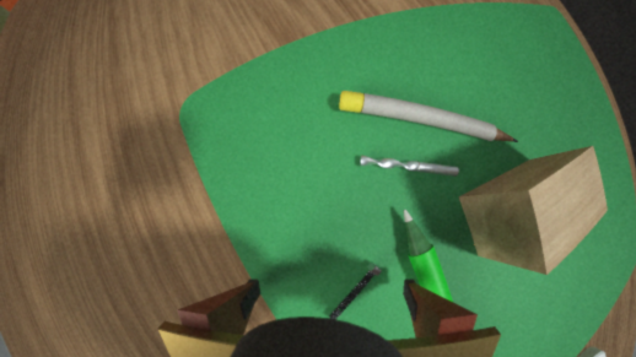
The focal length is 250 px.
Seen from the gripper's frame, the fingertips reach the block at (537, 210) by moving 0.090m to the right, 0.049m up and 0.029m back.
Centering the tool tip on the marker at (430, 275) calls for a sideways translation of 0.053m to the right.
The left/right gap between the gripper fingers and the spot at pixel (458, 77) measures 0.085m to the right.
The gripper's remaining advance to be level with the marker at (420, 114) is 0.025m.
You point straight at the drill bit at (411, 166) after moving 0.045m to the right and 0.062m up.
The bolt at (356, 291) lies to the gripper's right.
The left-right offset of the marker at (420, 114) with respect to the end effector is 0.050m to the right.
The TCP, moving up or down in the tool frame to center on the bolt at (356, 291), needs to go 0.004m down.
